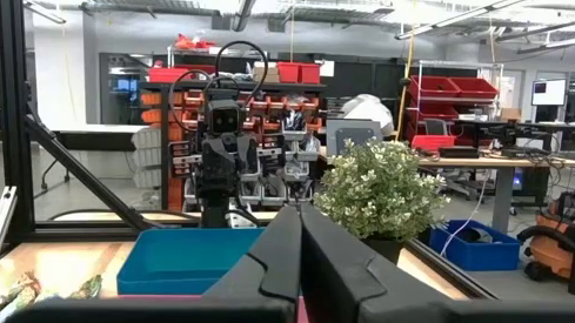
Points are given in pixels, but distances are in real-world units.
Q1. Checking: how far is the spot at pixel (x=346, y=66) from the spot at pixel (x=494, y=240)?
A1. Roughly 2.76 m.

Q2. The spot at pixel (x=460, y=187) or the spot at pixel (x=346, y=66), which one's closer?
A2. the spot at pixel (x=460, y=187)

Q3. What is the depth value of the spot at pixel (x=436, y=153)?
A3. 2.62 m from the camera.

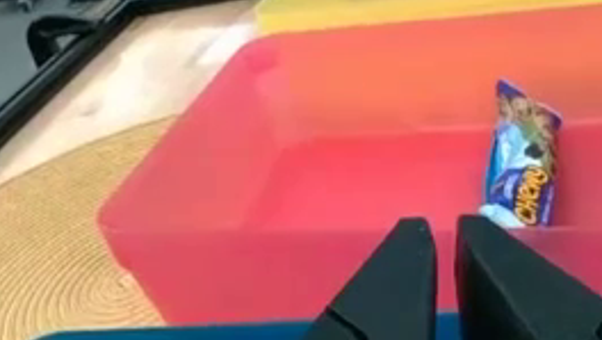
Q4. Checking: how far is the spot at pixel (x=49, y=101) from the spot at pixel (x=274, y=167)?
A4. Roughly 0.31 m.

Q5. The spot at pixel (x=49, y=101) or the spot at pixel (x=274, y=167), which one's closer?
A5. the spot at pixel (x=274, y=167)

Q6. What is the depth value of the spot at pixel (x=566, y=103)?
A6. 0.40 m from the camera.

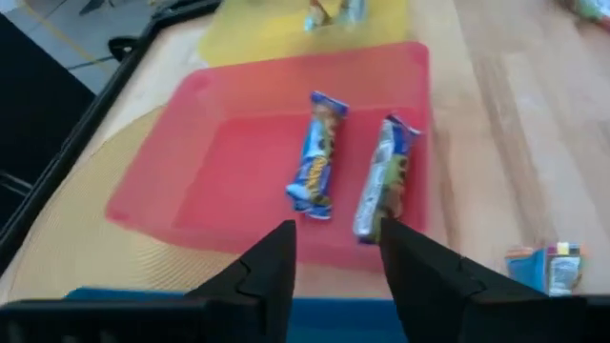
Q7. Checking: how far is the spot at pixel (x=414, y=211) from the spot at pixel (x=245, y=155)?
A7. Roughly 0.19 m.

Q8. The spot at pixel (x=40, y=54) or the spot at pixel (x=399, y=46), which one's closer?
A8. the spot at pixel (x=399, y=46)

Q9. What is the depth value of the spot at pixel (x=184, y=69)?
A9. 0.52 m from the camera.

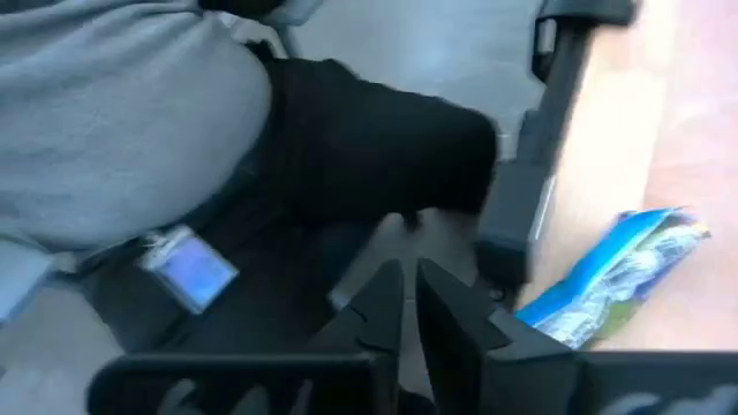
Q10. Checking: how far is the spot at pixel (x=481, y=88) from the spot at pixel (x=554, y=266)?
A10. Roughly 1.01 m.

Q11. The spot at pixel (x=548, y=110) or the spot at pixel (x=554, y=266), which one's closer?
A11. the spot at pixel (x=554, y=266)

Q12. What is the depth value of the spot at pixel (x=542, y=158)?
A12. 0.22 m from the camera.

